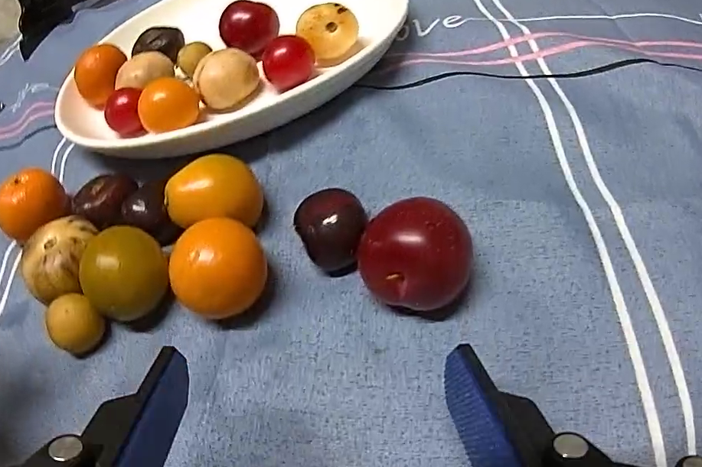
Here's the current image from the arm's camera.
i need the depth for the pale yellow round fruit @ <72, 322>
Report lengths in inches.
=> 6.7 inches
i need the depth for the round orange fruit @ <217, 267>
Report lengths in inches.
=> 6.3 inches
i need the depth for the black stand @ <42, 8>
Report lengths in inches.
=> 21.5 inches
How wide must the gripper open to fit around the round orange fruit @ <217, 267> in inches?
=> 1.4 inches
